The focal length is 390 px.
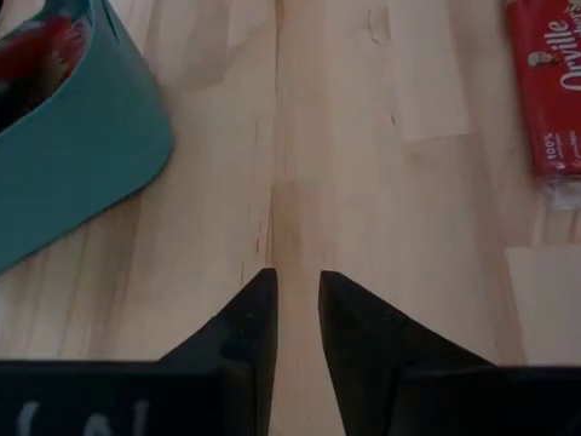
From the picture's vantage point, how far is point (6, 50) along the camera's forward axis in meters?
0.223

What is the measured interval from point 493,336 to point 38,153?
27.8cm

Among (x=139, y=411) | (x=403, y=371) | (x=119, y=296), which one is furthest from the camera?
(x=119, y=296)

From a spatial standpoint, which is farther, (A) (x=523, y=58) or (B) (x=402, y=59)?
(B) (x=402, y=59)

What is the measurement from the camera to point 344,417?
3.38 inches

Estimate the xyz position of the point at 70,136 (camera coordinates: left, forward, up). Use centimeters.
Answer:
(13.4, 23.1, 5.0)

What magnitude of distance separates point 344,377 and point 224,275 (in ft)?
0.606

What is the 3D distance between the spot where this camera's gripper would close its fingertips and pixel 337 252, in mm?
139

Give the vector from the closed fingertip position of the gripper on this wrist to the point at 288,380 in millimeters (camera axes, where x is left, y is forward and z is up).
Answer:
(5, 115, -74)

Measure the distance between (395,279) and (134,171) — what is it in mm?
199

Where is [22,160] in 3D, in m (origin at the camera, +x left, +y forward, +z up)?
(0.162, 0.226, 0.035)

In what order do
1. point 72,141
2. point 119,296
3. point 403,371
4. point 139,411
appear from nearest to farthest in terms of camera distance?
1. point 139,411
2. point 403,371
3. point 72,141
4. point 119,296

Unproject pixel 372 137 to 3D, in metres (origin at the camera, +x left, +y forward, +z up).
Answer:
(-0.055, 0.271, 0.055)

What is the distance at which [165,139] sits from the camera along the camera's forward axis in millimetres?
298

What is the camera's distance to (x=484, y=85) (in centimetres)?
26.4

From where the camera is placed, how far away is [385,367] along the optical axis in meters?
0.064

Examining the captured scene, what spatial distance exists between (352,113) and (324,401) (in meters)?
0.189

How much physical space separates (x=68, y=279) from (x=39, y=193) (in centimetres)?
7.4

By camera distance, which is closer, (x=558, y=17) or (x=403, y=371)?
(x=403, y=371)

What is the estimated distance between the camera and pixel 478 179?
9.50 inches

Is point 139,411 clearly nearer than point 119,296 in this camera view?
Yes

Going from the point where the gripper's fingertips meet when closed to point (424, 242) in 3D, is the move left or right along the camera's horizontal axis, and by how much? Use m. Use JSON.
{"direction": "right", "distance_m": 0.075}

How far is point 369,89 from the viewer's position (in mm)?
287

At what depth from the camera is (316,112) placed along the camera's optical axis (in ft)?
0.954

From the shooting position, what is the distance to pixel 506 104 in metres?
0.255

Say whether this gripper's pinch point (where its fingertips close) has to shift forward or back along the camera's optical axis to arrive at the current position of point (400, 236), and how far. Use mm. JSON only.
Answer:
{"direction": "forward", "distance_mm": 130}
